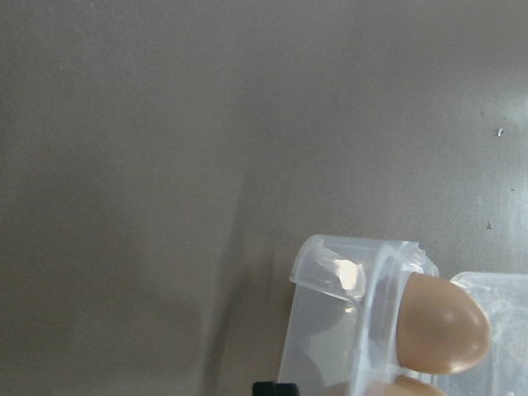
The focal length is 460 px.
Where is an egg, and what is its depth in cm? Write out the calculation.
Pixel: (443, 329)
Edge pixels: (437, 373), (450, 283)
Span in the image = sqrt((450 - 437)^2 + (373 - 283)^2) = 91 px
Real span ≈ 3.6 cm
Depth = focal length * real span / span in the image = 460 * 3.6 / 91 = 18.2 cm
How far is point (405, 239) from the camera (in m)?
0.287
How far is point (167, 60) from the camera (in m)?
0.165
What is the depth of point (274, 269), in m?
0.201
